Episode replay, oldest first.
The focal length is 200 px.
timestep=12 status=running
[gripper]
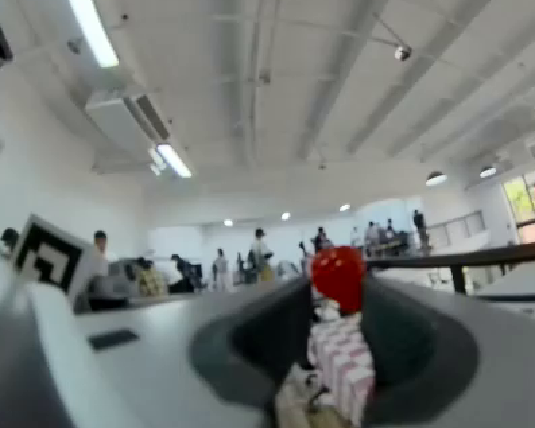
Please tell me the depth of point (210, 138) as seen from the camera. 4.4 meters
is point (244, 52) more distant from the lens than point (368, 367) yes
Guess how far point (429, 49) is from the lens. 2.0 meters
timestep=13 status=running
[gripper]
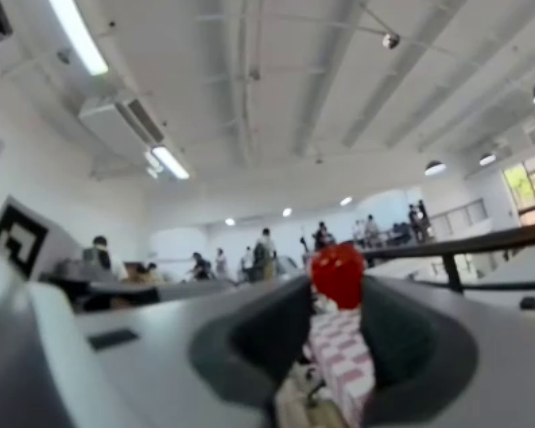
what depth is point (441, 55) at 2.2 meters
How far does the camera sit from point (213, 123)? 4.0 meters
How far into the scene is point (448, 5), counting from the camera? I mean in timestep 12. 1.2 meters
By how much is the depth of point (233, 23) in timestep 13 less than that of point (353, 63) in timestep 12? 0.5 meters
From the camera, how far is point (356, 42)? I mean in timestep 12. 2.1 meters
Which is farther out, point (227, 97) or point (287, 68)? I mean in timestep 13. point (227, 97)
